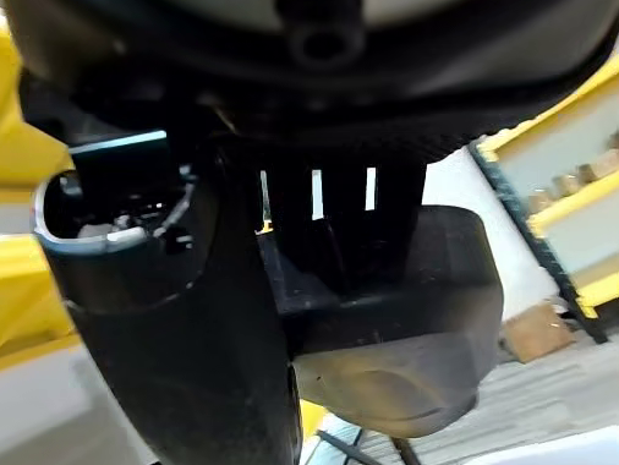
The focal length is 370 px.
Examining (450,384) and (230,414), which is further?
(450,384)

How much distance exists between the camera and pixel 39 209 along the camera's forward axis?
6.3 cm

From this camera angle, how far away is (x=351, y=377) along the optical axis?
9.5 cm

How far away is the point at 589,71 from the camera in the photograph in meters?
0.065

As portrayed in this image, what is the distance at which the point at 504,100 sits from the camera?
0.206 feet

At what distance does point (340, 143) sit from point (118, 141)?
0.039 metres

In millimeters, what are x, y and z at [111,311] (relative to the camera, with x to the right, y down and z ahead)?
(-34, 14, 62)

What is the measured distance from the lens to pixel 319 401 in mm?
110

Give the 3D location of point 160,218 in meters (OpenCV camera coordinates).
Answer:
(-0.025, -0.002, 0.062)

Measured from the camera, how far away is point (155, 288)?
6.1 cm

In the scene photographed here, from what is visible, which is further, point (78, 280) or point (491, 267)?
point (491, 267)

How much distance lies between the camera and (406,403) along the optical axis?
0.113 m

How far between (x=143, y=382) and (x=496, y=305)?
0.294 ft

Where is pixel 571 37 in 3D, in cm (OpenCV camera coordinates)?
(3.8, -2.8, 5.6)

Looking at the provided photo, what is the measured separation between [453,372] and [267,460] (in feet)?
0.199

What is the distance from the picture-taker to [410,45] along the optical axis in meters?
0.055

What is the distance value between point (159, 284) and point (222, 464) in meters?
0.048

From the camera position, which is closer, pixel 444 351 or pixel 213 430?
pixel 213 430

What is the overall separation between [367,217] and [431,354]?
0.141 ft

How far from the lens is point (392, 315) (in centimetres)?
8.8
